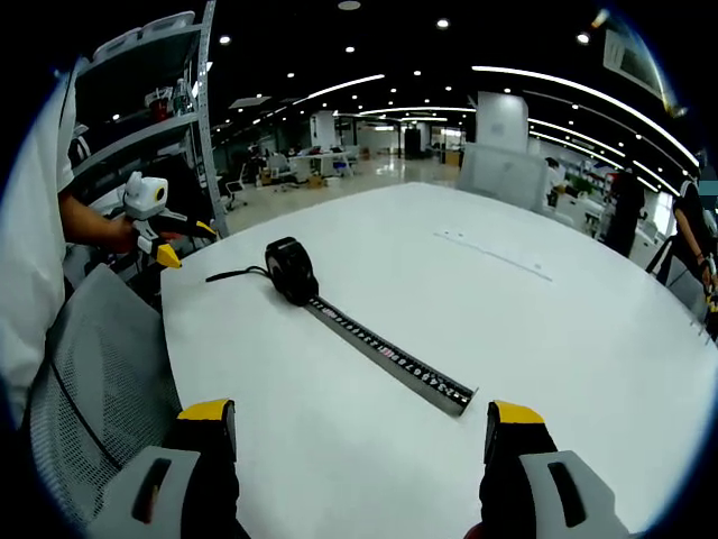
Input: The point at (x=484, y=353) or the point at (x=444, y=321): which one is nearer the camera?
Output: The point at (x=484, y=353).
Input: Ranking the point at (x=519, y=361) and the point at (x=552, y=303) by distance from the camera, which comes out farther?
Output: The point at (x=552, y=303).
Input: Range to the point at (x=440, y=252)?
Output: ~0.425 m.
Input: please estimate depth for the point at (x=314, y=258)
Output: ~0.451 m.
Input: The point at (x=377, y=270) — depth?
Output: ~0.387 m.
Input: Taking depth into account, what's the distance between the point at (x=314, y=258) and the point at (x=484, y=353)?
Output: ~0.339 m.
